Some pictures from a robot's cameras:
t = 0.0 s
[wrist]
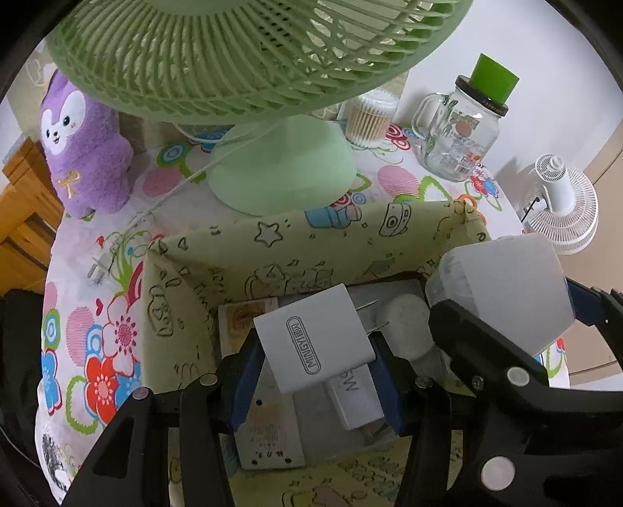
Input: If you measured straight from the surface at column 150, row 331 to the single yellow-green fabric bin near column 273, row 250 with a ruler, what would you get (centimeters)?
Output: 7.1
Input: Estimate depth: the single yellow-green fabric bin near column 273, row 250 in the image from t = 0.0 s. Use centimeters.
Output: 11.7
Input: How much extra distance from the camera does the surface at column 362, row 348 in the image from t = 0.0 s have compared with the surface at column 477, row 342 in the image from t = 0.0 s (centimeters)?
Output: 3.9
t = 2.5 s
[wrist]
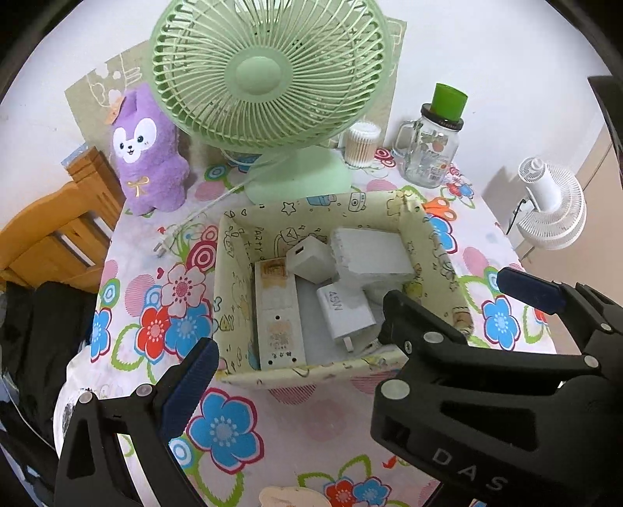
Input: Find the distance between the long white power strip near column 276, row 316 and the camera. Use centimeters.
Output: 23.3
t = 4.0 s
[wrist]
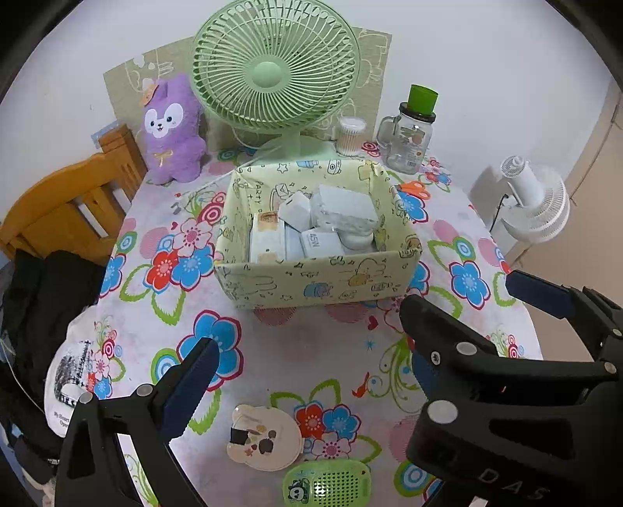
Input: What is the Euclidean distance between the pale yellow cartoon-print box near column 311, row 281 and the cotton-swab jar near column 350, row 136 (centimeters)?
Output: 35.4
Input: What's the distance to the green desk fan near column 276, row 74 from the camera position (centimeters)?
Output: 19.8
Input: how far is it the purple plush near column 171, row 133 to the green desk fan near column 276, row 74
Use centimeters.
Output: 25.2
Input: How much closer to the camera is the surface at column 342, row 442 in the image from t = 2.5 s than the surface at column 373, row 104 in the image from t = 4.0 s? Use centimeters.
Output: 23.6
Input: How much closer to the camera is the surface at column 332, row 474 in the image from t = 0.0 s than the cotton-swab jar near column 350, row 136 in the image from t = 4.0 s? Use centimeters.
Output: 31.6
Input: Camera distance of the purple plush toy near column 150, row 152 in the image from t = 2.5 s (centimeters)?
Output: 25.7
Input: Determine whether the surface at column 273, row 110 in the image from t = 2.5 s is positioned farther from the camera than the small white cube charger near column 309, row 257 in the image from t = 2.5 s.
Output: Nope
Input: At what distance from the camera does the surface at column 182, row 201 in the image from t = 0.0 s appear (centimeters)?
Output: 22.4
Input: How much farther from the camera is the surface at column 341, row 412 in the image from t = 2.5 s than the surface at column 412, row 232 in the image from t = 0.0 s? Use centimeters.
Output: 8.2
